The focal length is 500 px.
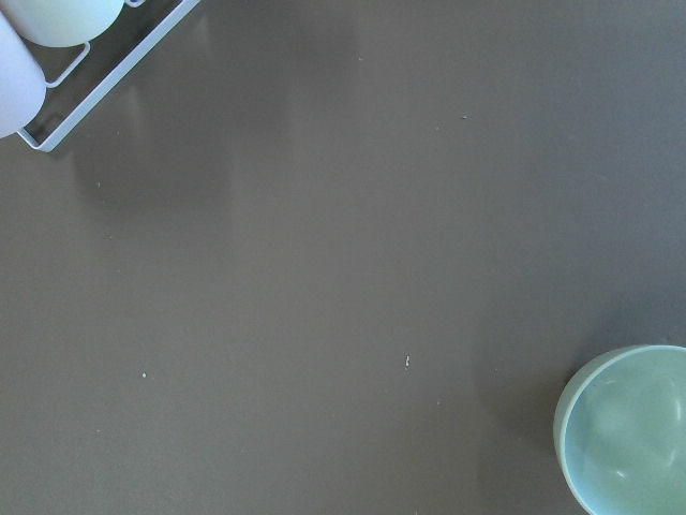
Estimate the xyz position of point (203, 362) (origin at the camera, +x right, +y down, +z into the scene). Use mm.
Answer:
(-111, 80, 393)

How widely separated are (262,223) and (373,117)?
0.118m

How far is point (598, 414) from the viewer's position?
0.386 metres

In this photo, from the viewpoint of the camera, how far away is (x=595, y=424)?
0.387m

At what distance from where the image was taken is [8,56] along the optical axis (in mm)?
279

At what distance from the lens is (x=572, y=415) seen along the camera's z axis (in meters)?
0.384

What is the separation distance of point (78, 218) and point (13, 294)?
81 mm

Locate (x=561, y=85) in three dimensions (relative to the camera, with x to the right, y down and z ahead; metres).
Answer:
(0.165, -0.133, 0.377)

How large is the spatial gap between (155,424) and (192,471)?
1.88 inches

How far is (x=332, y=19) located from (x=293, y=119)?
0.264ft

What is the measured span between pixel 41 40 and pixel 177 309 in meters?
0.201

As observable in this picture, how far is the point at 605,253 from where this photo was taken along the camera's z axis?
15.09 inches

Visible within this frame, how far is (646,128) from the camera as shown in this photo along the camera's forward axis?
1.238 feet

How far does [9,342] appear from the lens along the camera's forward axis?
15.55 inches

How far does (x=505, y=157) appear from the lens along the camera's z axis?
1.249ft

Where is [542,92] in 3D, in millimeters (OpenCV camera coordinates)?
(151, -127, 378)

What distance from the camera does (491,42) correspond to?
376 millimetres

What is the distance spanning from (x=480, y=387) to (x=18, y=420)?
0.369m
